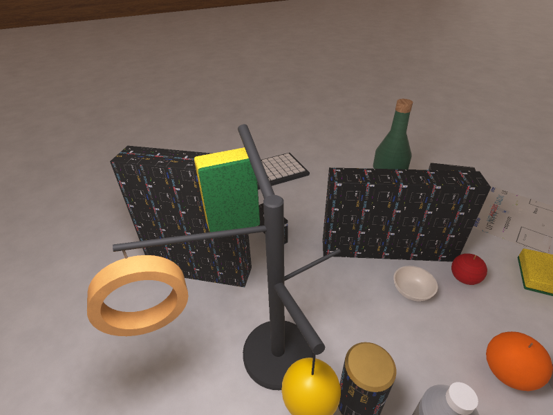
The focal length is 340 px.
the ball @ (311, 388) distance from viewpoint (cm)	38.9
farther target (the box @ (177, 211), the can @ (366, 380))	box
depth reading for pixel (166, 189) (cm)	57.1
